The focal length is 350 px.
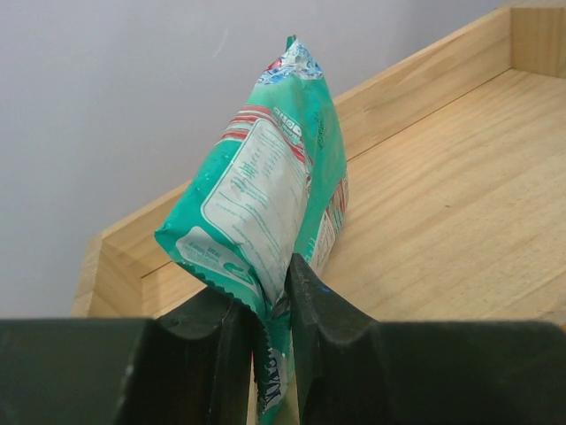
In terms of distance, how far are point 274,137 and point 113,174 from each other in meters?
0.232

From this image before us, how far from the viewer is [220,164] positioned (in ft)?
0.363

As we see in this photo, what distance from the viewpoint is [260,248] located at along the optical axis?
10.4cm

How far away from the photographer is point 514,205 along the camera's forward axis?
196 millimetres

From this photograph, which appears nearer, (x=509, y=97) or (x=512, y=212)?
(x=512, y=212)

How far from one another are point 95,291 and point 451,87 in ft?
1.024

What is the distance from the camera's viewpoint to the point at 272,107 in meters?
0.142

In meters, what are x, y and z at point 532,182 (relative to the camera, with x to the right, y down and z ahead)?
(0.152, -0.019, 0.202)

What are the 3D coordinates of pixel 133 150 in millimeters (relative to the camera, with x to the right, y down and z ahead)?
(-128, -59, 309)

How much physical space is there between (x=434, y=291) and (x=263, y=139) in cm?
12.1

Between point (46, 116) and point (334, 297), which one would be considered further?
point (46, 116)

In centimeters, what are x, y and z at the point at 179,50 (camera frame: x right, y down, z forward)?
(-8.0, -13.7, 28.6)

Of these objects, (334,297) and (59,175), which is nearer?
(334,297)

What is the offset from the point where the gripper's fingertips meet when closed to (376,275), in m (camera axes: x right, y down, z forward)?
(0.059, 0.017, 0.051)

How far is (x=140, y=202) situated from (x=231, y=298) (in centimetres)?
27.2

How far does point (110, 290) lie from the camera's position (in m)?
0.235

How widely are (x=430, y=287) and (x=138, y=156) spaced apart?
0.856 ft

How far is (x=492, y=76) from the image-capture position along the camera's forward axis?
29.4 cm

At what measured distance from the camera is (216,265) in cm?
9.3

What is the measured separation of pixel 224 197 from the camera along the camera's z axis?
0.102 meters

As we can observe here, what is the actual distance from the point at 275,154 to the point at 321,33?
24.8 cm

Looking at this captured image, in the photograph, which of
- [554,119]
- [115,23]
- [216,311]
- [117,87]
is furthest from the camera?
[117,87]

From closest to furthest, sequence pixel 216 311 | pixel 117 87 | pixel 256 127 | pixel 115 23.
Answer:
1. pixel 216 311
2. pixel 256 127
3. pixel 115 23
4. pixel 117 87

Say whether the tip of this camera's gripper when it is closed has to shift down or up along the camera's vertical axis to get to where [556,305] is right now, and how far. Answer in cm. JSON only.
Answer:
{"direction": "down", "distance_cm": 2.2}

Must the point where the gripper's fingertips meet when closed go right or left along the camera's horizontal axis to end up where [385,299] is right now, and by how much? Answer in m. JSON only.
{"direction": "right", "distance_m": 0.060}

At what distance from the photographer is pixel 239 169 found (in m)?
0.113

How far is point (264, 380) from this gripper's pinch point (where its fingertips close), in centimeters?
5.1
